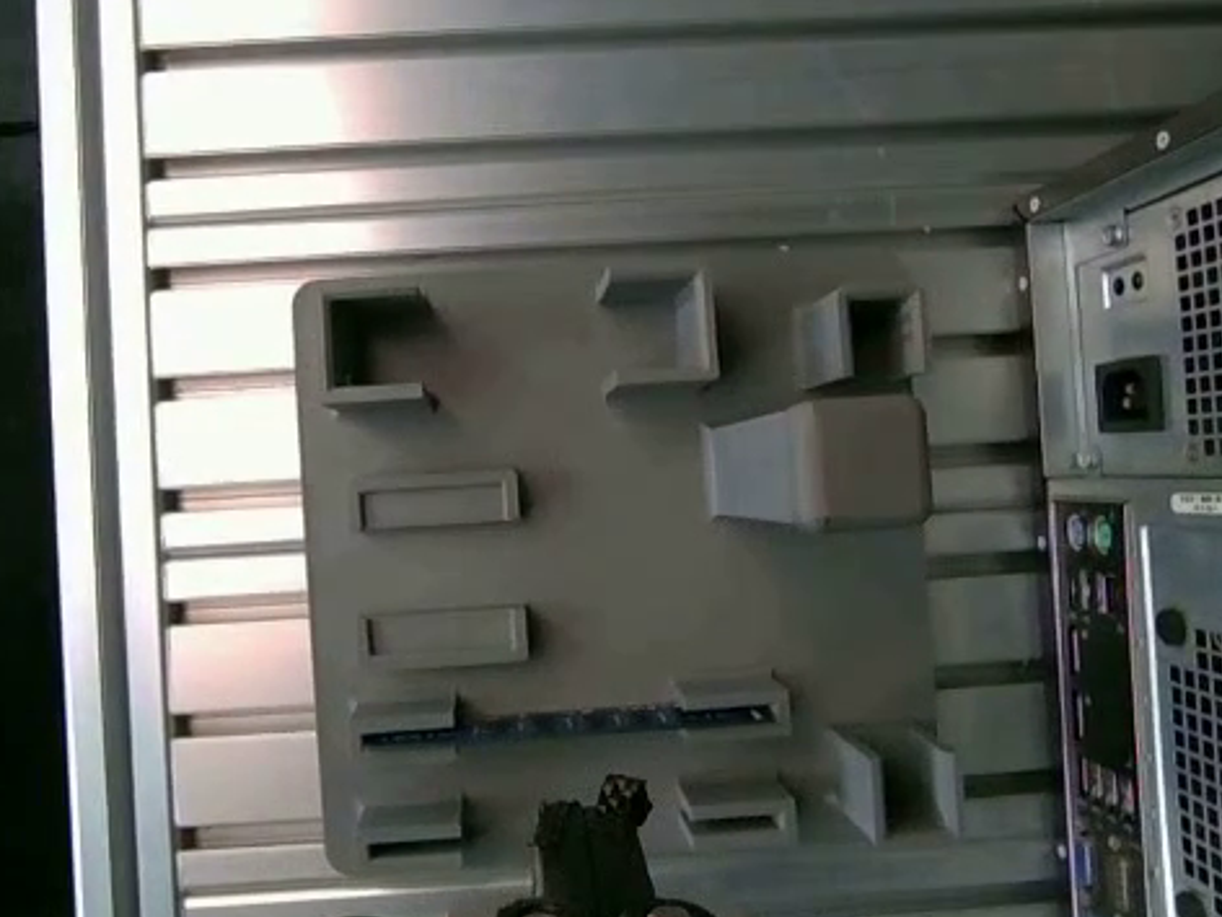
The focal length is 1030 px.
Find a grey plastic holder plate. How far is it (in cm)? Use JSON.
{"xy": [537, 615], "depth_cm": 36.0}
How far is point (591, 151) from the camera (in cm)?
37.3
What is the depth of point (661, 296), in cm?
35.2
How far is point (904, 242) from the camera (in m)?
0.375
